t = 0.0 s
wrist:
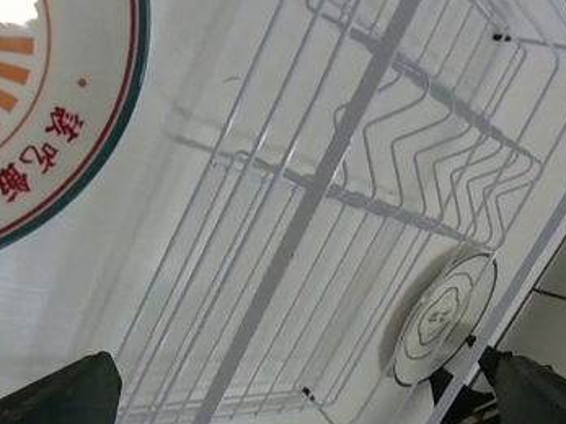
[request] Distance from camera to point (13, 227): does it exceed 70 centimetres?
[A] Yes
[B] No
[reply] [B]
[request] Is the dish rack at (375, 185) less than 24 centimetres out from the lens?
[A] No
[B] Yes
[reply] [A]
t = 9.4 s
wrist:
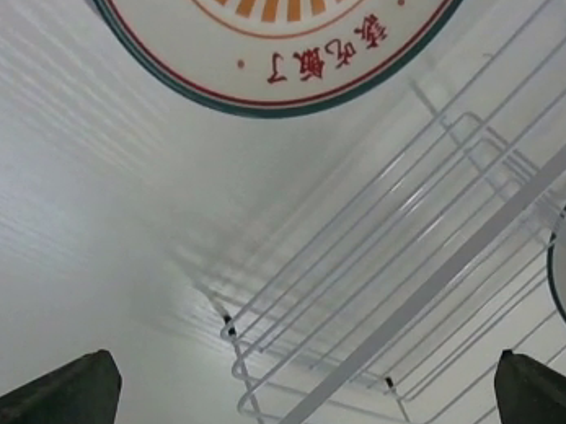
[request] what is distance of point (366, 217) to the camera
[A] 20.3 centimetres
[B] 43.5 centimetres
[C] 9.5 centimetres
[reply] [B]
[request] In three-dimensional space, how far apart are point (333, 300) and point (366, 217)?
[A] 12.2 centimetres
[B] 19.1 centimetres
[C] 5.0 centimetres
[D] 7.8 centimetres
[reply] [D]
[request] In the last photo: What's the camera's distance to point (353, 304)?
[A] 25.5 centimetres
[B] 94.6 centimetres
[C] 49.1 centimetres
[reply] [C]
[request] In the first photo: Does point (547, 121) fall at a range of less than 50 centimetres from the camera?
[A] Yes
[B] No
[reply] [B]
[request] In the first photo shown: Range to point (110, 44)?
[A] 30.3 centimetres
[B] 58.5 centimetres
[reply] [A]
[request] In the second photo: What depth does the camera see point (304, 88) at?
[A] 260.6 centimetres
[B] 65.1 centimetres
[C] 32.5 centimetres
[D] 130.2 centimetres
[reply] [C]
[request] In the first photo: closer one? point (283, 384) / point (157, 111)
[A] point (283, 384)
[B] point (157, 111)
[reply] [B]
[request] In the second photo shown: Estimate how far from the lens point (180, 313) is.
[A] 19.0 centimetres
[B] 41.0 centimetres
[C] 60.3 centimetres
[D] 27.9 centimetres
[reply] [B]
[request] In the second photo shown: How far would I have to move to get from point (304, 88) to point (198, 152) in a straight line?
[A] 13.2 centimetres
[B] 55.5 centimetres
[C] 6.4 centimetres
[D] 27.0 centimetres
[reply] [C]
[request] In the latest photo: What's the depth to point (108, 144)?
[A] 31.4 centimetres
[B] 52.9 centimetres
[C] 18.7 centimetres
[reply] [A]
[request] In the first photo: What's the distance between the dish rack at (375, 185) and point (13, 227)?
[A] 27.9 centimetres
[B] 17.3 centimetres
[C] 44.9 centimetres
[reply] [A]
